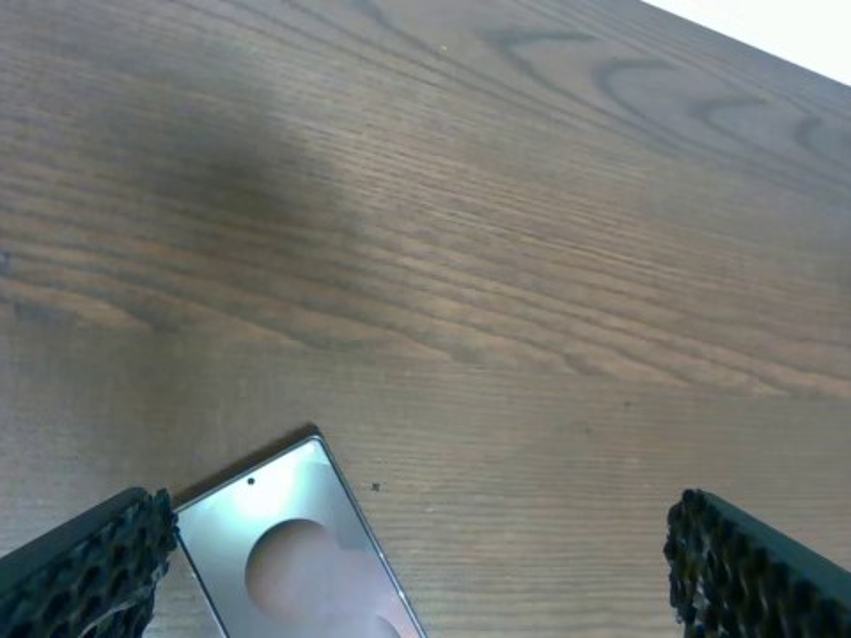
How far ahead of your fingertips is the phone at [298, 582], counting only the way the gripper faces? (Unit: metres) The phone at [298, 582] is 0.114m ahead.
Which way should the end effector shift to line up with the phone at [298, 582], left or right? Should be left.
